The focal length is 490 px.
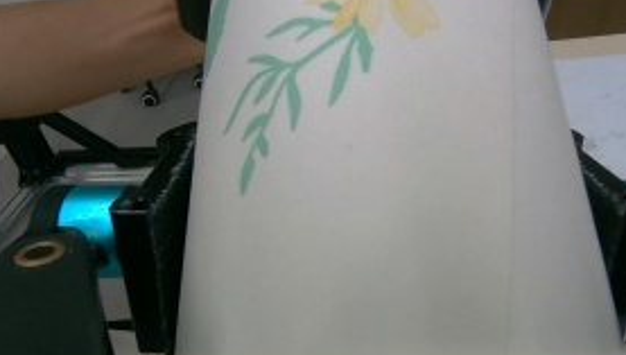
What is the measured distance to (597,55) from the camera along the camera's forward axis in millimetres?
468

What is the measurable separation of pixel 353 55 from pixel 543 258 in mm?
38

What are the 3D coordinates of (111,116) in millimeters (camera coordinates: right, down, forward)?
(-827, -252, 2044)

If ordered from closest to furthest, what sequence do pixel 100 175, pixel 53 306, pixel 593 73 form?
pixel 53 306 < pixel 593 73 < pixel 100 175

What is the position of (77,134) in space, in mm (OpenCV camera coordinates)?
(-729, -133, 1541)

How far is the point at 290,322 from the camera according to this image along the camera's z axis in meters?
0.061

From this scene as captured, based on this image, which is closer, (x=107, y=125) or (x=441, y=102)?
(x=441, y=102)

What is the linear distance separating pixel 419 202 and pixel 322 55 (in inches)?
1.00

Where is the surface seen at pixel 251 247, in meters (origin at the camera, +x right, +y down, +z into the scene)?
(-0.008, 0.009, 0.066)

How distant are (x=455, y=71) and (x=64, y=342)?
6.1 centimetres

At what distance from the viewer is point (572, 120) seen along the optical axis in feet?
1.262

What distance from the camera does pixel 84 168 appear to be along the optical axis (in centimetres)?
163.3

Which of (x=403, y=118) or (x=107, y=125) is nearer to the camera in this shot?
(x=403, y=118)

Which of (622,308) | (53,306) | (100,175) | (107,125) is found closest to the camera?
(53,306)

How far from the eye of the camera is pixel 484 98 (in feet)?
0.229

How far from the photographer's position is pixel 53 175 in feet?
5.164

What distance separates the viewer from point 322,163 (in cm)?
6.6

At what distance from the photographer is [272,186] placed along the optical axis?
6.8 cm

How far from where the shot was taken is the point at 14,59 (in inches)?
13.23

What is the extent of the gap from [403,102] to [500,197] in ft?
0.061

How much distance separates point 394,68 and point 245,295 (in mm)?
37

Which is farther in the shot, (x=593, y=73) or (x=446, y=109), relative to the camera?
(x=593, y=73)
